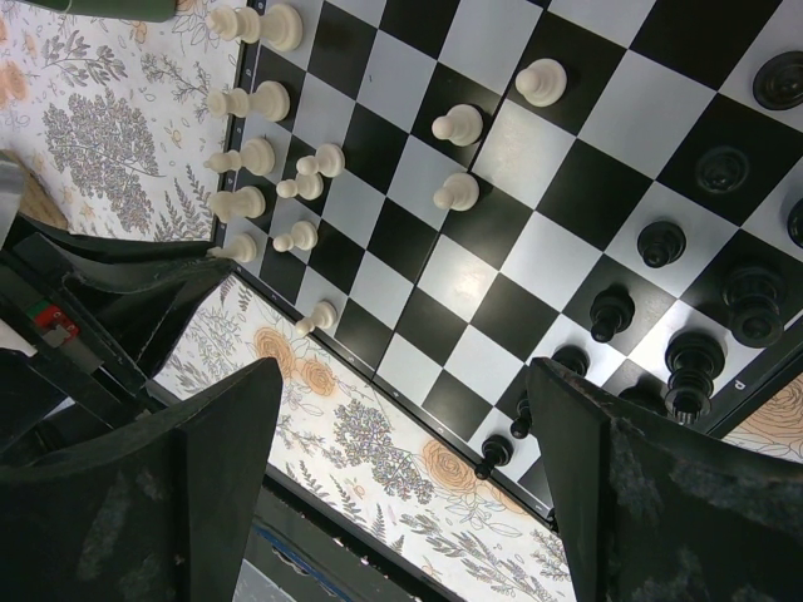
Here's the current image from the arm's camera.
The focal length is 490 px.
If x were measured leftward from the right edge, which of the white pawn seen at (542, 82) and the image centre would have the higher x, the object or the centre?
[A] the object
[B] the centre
[B]
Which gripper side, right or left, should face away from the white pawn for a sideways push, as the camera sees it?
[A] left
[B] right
[A]
